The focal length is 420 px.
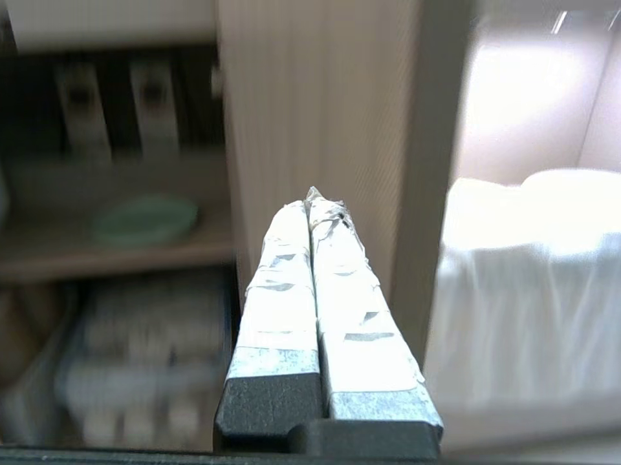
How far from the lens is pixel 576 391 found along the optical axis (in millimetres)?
829

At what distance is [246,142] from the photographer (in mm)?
404

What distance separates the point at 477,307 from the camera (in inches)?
27.57

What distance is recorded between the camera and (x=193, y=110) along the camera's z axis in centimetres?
83.7

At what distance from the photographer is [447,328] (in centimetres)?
70.5

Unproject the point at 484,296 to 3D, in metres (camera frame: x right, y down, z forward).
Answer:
(0.279, 0.103, 0.695)

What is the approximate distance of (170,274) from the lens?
3.242 feet

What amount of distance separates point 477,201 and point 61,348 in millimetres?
890

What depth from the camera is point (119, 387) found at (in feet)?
2.183

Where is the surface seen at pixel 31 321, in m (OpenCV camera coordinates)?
(-0.563, 0.180, 0.789)

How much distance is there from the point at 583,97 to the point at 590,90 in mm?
20

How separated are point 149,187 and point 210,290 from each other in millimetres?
266

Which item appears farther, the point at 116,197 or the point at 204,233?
the point at 116,197

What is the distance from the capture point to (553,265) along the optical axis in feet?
2.290

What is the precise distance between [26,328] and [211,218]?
419 millimetres

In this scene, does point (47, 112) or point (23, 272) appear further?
point (47, 112)

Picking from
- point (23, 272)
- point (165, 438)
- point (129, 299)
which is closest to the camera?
point (23, 272)
